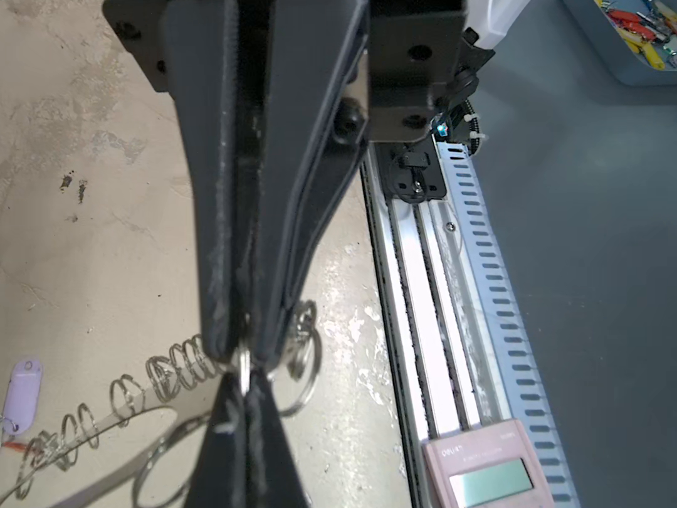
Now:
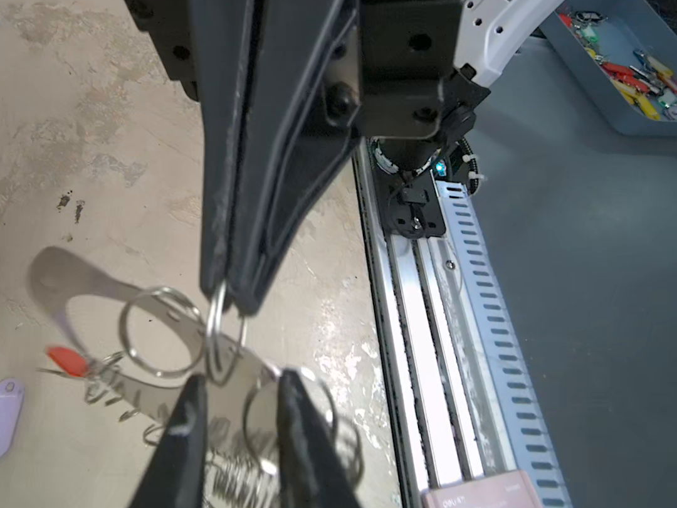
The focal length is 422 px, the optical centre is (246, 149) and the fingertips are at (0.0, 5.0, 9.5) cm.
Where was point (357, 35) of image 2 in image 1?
[366, 56]
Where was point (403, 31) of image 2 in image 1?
[404, 42]
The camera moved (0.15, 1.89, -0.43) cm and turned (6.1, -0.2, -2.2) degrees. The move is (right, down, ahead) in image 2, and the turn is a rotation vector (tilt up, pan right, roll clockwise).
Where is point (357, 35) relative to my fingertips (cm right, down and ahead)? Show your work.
Match in image 1: (366, 56)
Lens distortion: small
Corrected for the turn = (366, 56) rotated by (-6.1, 0.2, 2.2) degrees = (368, 107)
Shift in y = 107 - 35 = 72 px
Pixels from centre = 107 - 149 = -42 px
Depth = (focal length × move down - pixels from centre × move ahead) / shift = (422 × 1.89 - (-42) × (-0.43)) / 72 = (797.58 - 18.06) / 72 = 779.52 / 72 = 10.8 cm
Right of the camera ≈ 2.9 cm
Down from the camera ≈ -2.7 cm
Offset = (right, down, depth) - fingertips = (2.9, -2.7, 10.8) - (0.0, 5.0, 9.5) = (2.9, -7.7, 1.3) cm
Between the fingers? no
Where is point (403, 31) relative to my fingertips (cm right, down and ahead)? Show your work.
Match in image 1: (404, 42)
Lens distortion: small
Corrected for the turn = (404, 42) rotated by (-6.1, 0.2, 2.2) degrees = (406, 95)
Shift in y = 95 - 31 = 64 px
Pixels from centre = 95 - 149 = -54 px
Depth = (focal length × move down - pixels from centre × move ahead) / shift = (422 × 1.89 - (-54) × (-0.43)) / 64 = (797.58 - 23.22) / 64 = 774.36 / 64 = 12.1 cm
Right of the camera ≈ 4.5 cm
Down from the camera ≈ -3.2 cm
Offset = (right, down, depth) - fingertips = (4.5, -3.2, 12.1) - (0.0, 5.0, 9.5) = (4.5, -8.2, 2.6) cm
Between the fingers? no
